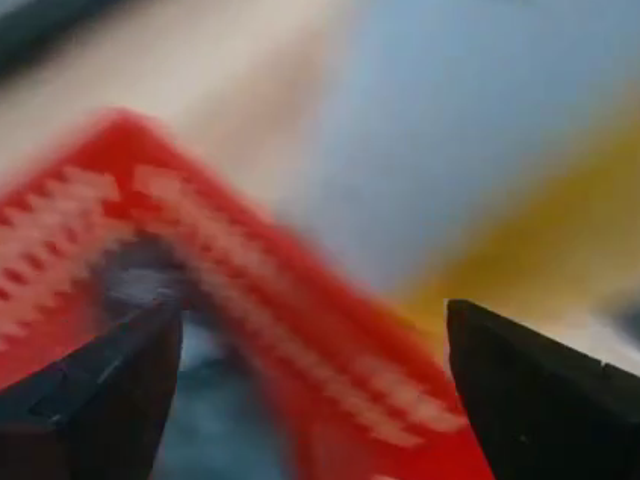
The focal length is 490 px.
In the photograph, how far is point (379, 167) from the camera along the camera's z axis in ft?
0.735

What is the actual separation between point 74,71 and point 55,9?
3.5 cm

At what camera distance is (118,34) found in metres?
0.225

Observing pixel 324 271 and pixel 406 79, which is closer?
pixel 324 271

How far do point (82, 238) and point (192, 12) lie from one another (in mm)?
144

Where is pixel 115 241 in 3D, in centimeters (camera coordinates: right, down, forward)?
(-6.7, 0.1, 15.6)

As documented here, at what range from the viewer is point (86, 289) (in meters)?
0.164

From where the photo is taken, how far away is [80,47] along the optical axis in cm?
21.6

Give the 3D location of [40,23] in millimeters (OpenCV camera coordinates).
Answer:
(-128, -99, 212)

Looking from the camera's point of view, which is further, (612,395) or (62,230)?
(62,230)

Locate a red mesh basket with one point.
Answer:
(18,283)

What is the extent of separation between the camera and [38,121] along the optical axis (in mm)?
194

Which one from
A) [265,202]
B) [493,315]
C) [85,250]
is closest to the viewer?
[493,315]

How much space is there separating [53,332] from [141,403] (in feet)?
0.328

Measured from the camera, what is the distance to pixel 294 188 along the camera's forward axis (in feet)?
0.685

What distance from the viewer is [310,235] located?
0.199 m

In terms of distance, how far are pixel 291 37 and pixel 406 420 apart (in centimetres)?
19.4

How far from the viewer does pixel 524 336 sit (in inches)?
3.50
